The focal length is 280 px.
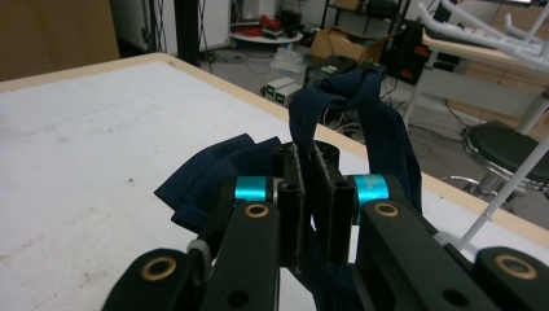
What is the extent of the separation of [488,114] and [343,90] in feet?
7.955

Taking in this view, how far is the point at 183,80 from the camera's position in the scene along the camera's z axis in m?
0.542

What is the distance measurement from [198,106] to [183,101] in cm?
3.2

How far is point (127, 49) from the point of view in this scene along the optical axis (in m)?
2.081

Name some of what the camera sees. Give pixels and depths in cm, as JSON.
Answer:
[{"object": "dark blue cloth", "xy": [383, 126], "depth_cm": 11.5}]

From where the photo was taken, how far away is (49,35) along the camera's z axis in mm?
1489

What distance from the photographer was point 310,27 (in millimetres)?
3084

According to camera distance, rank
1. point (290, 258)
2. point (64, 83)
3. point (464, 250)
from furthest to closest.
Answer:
point (64, 83), point (464, 250), point (290, 258)

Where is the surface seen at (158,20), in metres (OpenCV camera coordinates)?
(-0.481, -0.569, 1.167)

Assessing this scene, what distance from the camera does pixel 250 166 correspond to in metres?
0.117

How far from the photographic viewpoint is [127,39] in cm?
205.4

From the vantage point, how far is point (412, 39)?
2311 mm

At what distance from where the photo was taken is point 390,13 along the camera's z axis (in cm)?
256.1

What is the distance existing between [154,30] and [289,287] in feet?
4.139

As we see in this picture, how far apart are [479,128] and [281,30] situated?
7.390 ft

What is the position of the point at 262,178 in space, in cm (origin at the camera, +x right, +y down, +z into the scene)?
(-0.4, 0.7, 9.1)

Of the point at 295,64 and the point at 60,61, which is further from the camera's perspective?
the point at 295,64

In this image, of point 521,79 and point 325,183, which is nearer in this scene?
point 325,183
